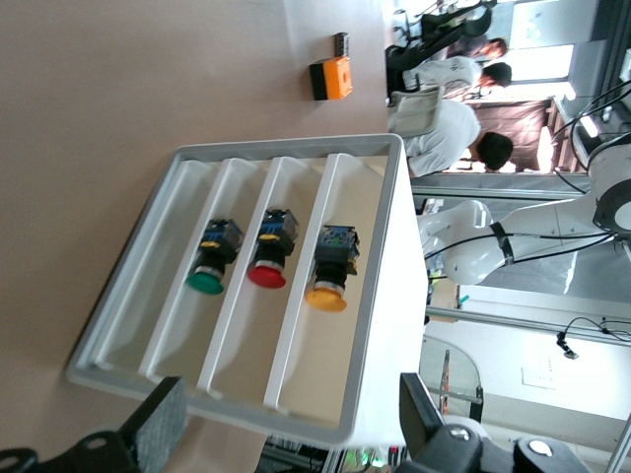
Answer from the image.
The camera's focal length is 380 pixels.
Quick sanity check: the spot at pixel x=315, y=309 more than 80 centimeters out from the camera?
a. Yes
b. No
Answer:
b
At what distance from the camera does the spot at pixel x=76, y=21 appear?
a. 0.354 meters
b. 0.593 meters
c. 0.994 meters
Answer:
a
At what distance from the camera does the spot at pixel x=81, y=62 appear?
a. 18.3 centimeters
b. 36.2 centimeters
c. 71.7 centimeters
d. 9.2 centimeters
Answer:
b
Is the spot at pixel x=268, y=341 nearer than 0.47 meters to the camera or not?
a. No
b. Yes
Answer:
b
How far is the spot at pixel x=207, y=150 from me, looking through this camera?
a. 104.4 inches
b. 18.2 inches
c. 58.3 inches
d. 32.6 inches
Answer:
b
